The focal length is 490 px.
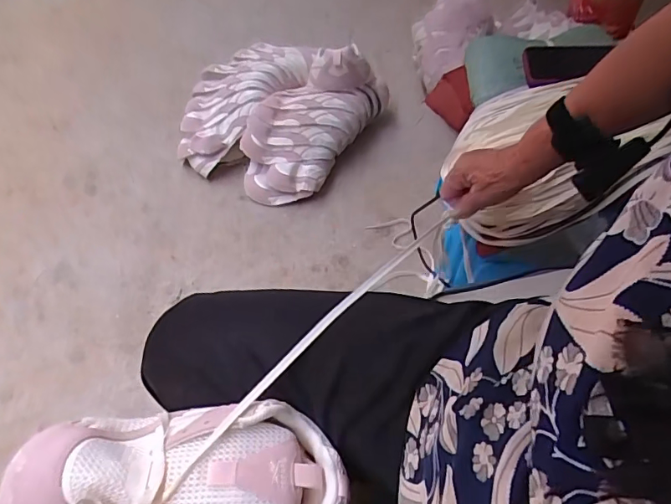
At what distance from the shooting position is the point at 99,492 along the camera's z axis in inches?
12.81

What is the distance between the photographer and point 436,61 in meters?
1.190

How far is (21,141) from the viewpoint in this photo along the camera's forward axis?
1131mm

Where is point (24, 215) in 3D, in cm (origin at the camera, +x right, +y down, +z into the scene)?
(-66.1, -7.7, 104.0)

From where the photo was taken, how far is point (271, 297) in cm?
47.0

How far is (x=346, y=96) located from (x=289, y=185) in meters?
0.249

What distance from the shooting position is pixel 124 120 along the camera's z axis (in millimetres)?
1197

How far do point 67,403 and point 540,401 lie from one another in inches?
31.48

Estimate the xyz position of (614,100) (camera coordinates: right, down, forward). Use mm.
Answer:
(242, -131, 423)

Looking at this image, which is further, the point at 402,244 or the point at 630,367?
the point at 402,244

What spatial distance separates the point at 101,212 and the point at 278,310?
0.746 m

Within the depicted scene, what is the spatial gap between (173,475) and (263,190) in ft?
2.494

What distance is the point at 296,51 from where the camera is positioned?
1188mm

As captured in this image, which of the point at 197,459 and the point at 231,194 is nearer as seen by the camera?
the point at 197,459

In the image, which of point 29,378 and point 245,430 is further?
point 29,378

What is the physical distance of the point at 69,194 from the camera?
107.3cm

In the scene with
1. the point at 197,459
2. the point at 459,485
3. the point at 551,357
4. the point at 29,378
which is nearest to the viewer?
the point at 551,357

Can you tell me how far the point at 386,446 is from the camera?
15.59 inches

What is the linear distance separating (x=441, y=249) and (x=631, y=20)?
2.797 ft

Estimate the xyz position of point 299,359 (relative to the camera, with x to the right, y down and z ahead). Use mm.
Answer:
(-29, 87, 396)

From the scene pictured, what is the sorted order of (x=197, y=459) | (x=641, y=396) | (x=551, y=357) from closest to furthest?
(x=641, y=396) → (x=551, y=357) → (x=197, y=459)

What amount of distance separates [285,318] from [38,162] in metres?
0.936

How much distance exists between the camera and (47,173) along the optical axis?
3.571 feet
